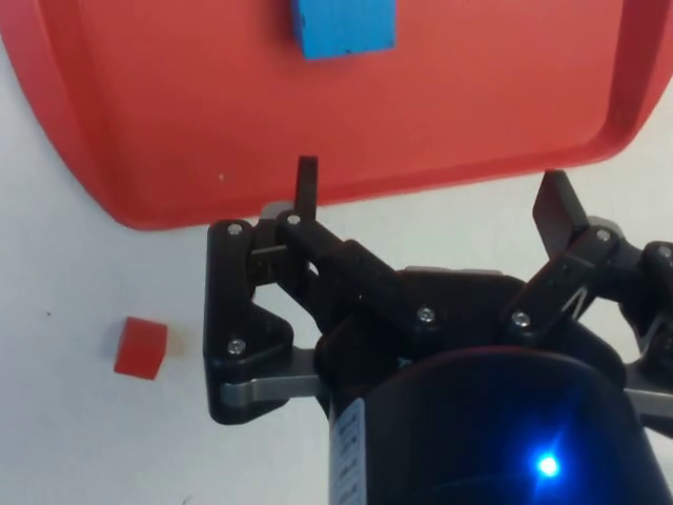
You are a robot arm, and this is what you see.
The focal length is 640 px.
i need the depth for the surface at column 192, row 449
Report lengths in mm. No need to be exact. Leave out the unit.
532
What's the z-distance of the surface at column 73, row 308 from the camera? Report lengths in mm. No need to be exact. Leave out the unit.
445
Please compare the surface at column 308, row 322 and the surface at column 35, row 248 and say which is nearer to the camera.
surface at column 35, row 248
From the camera's point of view, is the surface at column 263, row 41 more than 200mm away? Return a boolean.
true
Is the surface at column 43, row 349 further away from the camera than the surface at column 320, row 424? Return a boolean.
false
Give me the direct distance from the surface at column 308, row 322 to the surface at column 73, row 308. Report lengths in mm. No need to be exact. Leave out the unit.
166
distance the surface at column 43, row 349 and the surface at column 192, row 449
Report lengths in mm. No need to be exact. Leave out the unit.
149
